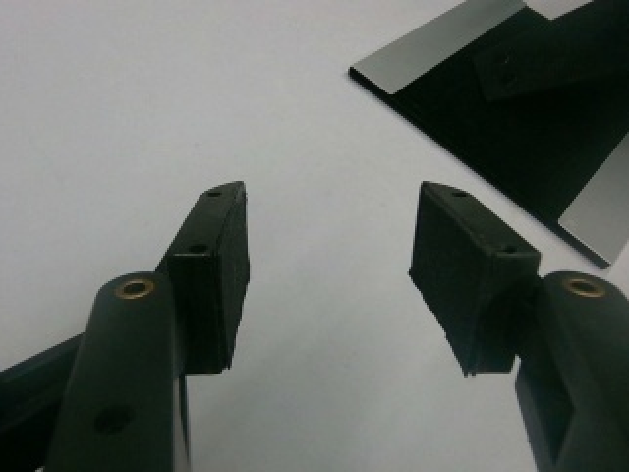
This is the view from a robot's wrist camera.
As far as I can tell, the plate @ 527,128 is 233 millimetres from the camera.
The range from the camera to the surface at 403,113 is 225 millimetres.
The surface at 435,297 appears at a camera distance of 99 millimetres.
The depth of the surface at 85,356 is 63 millimetres.
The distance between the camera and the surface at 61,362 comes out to 72 millimetres.
